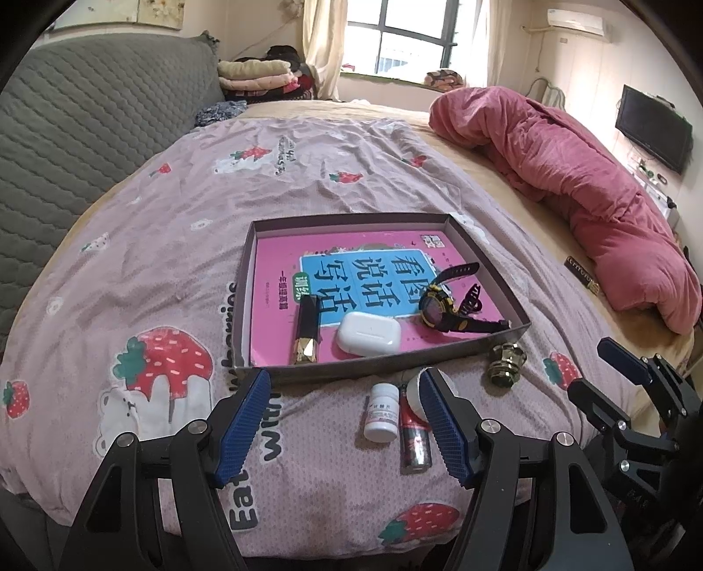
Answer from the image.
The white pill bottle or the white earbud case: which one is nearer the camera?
That's the white pill bottle.
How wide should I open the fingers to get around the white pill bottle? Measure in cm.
My estimate is 2.7 centimeters.
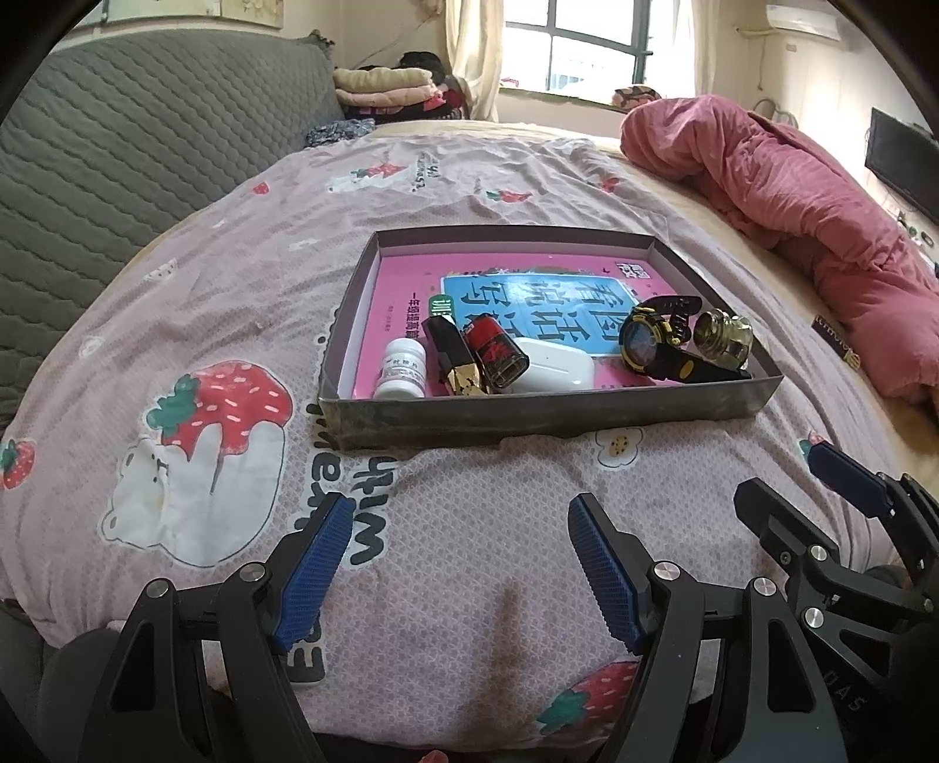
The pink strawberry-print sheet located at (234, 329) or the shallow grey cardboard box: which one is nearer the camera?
That's the shallow grey cardboard box.
